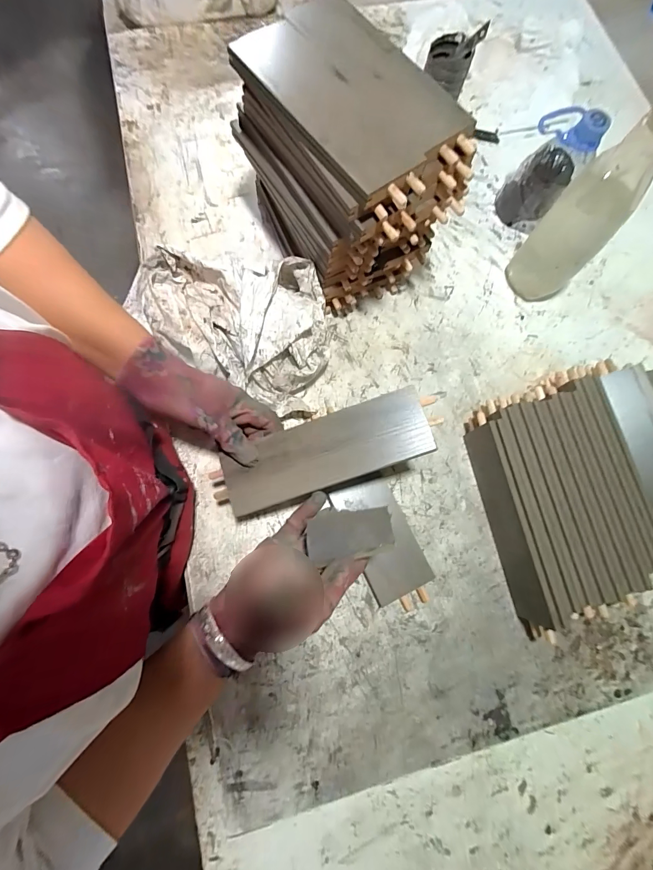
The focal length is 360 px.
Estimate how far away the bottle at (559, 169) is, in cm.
45.4
